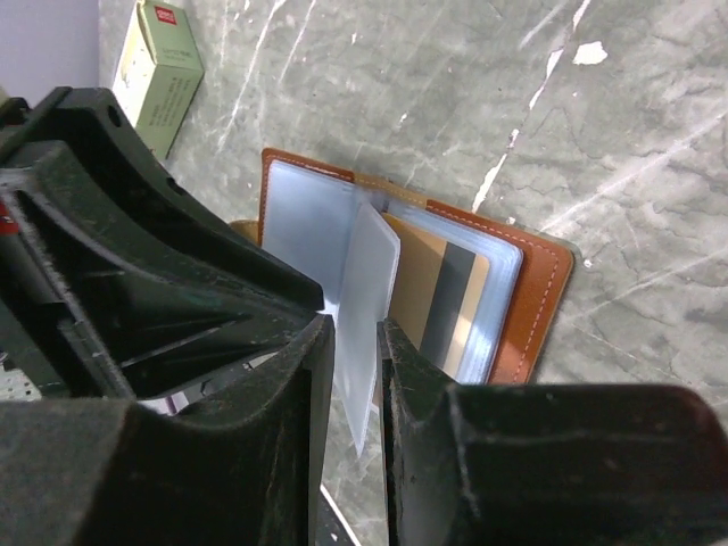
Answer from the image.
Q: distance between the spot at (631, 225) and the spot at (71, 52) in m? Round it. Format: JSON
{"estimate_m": 0.59}
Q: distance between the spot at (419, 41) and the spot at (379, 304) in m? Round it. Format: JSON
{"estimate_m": 0.10}
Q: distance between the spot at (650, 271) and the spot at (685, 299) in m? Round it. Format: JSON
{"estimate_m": 0.01}
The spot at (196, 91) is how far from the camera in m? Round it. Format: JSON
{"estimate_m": 0.32}
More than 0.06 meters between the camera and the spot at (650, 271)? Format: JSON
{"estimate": true}
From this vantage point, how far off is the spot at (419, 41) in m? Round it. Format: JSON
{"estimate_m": 0.17}
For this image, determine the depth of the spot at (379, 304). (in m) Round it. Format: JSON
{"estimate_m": 0.16}
